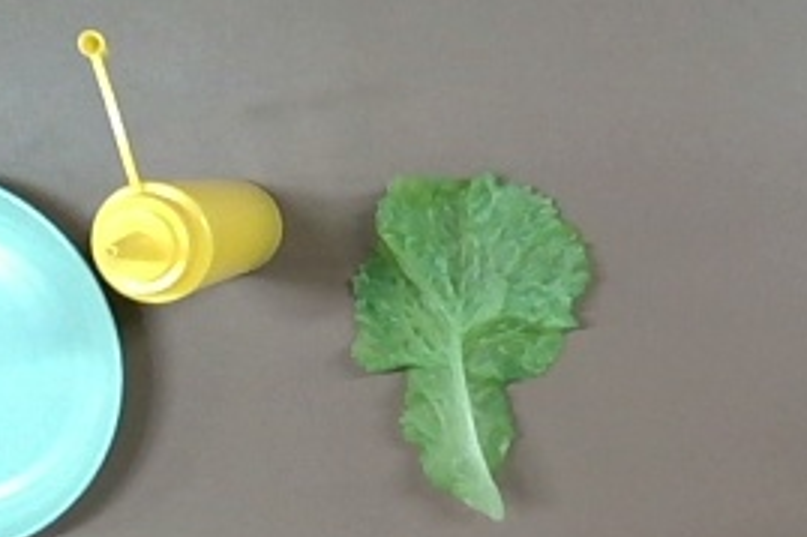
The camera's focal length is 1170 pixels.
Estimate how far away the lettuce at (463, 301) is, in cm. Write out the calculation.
True size ~ 13.9 cm
Endpoints: (408, 440), (511, 183)
Size in pixels = sqrt((511 - 408)**2 + (440 - 183)**2) = 277 px
Distance from the camera = focal length * true size / size in pixels = 1170 * 13.9 / 277 = 58.7 cm
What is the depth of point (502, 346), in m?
0.59
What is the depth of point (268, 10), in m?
0.57
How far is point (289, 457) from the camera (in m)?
0.61
